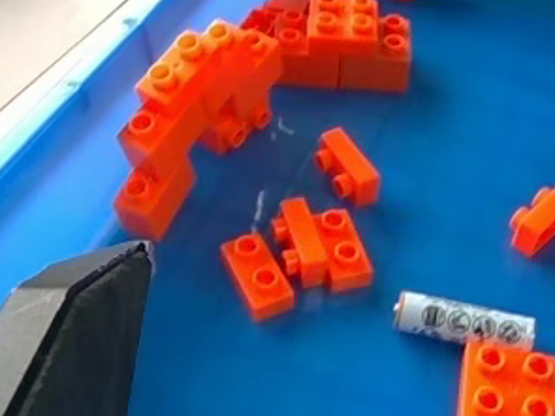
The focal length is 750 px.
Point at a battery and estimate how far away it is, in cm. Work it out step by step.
Position in the image: (420, 313)
Edges: (394, 308), (534, 338)
Size in pixels = √((534 - 394)² + (338 - 308)²) = 143 px
True size ≈ 4.6 cm
Depth = focal length · true size / size in pixels = 750 · 4.6 / 143 = 24.1 cm
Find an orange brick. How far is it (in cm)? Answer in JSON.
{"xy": [508, 407], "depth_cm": 22.8}
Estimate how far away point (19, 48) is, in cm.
35.0
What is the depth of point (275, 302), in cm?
24.8
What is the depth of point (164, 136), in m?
0.256
